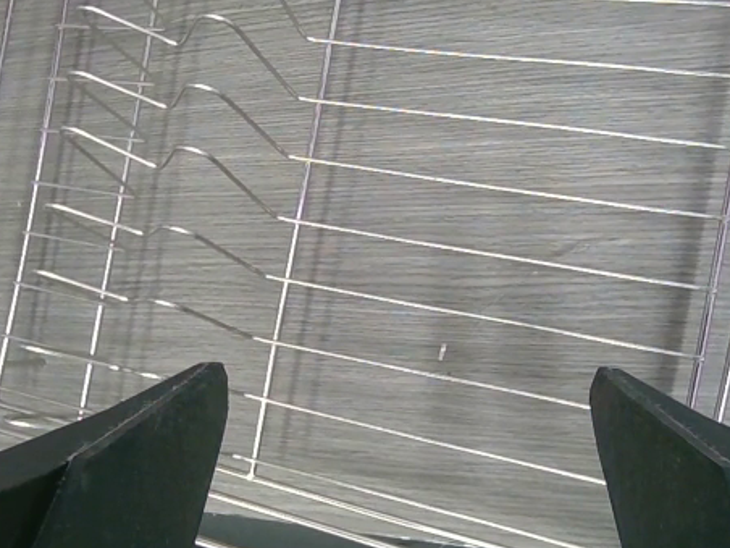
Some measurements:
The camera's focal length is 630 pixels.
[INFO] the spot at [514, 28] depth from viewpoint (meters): 0.313
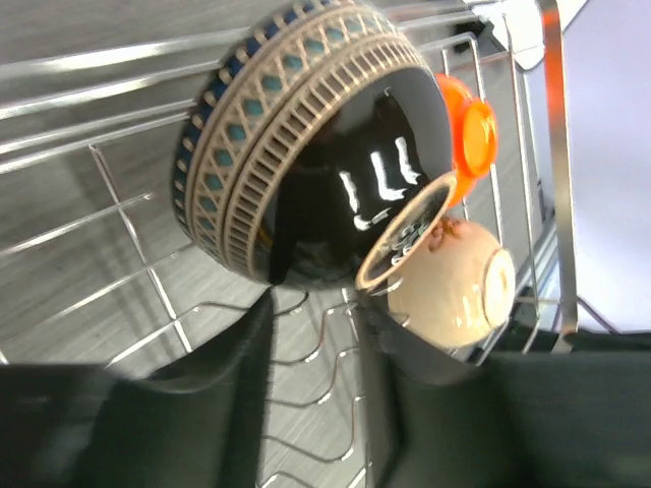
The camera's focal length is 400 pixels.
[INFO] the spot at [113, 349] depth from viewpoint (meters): 0.198
